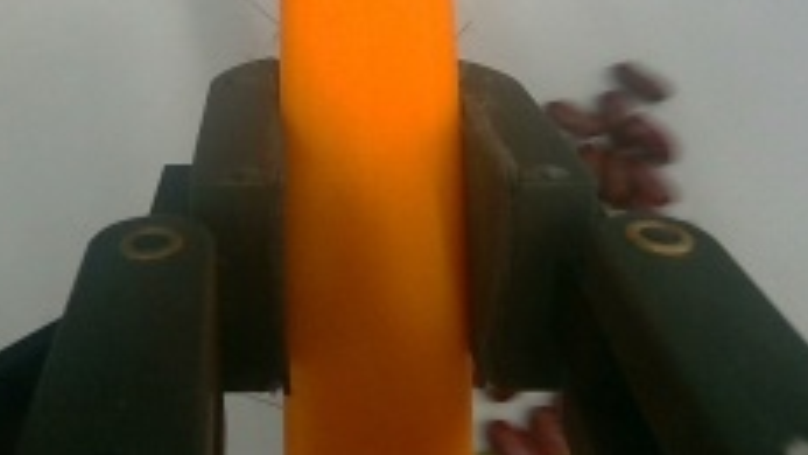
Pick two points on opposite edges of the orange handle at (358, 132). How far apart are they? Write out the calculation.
Physical span ≈ 1.7 cm
Endpoints: (288, 134), (456, 131)
Span in the image = sqrt((456 - 288)^2 + (134 - 131)^2) = 168 px
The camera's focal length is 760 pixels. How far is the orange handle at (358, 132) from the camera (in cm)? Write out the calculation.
Depth = focal length * physical span / span in the image = 760 * 1.7 / 168 = 7.7 cm
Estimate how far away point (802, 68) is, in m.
0.195
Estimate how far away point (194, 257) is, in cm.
6.8
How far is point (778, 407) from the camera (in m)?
0.051
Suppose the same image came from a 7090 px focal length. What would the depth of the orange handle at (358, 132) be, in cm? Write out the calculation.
Depth = focal length * physical span / span in the image = 7090 * 1.7 / 168 = 71.7 cm
